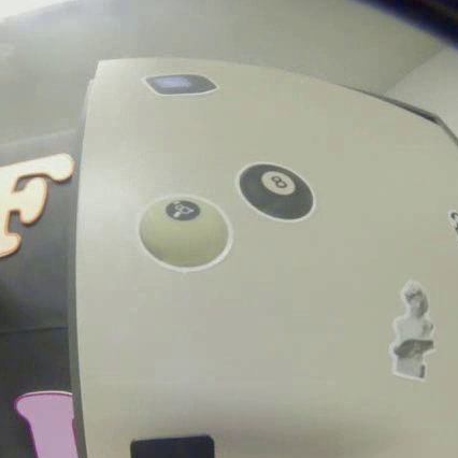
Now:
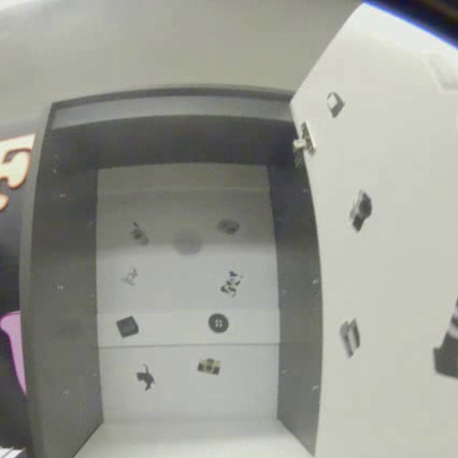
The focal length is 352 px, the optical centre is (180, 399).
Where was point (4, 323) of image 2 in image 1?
[23, 404]
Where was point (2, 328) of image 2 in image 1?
[19, 410]
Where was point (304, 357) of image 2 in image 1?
hidden
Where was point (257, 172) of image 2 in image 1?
hidden
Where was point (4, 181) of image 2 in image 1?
[16, 215]
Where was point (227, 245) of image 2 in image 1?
hidden
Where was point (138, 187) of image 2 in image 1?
hidden
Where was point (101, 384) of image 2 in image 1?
out of view
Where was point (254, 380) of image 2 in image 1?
out of view
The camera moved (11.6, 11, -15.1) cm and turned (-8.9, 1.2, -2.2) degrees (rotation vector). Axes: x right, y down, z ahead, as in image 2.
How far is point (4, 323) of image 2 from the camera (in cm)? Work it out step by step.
Same point in image 1: (23, 404)
Lens distortion: too large to triangulate
Depth ≈ 75.3 cm
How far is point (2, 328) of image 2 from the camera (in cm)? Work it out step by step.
Same point in image 1: (19, 410)
Lens distortion: too large to triangulate
Depth ≈ 75.6 cm
